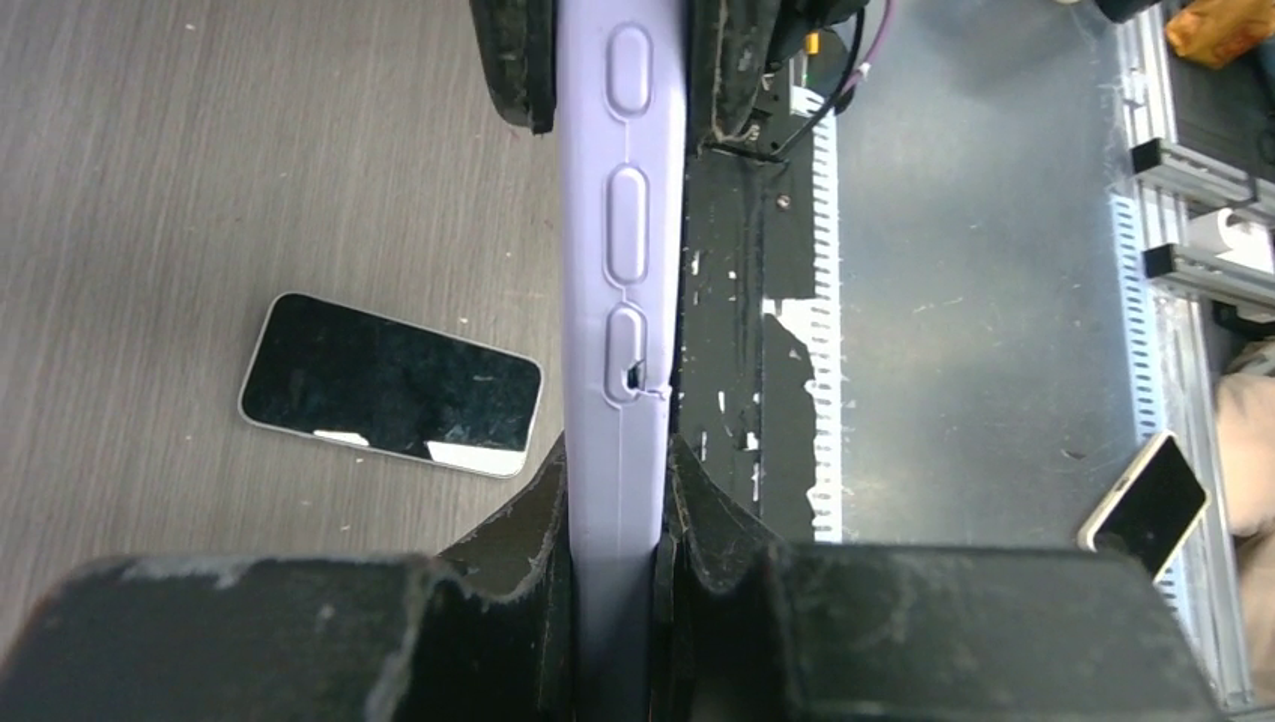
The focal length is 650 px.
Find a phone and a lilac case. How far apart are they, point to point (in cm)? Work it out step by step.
Phone: at (364, 382), depth: about 34.1 cm
Lilac case: at (621, 53), depth: about 5.8 cm
Difference across the image: about 14.7 cm
Depth difference = 34.1 - 5.8 = 28.3 cm
Distance = sqrt(difference across the image^2 + depth difference^2) = sqrt(14.7^2 + 28.3^2) = 31.9 cm
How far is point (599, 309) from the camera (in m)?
0.069
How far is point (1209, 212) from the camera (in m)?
0.684
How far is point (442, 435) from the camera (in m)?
0.353
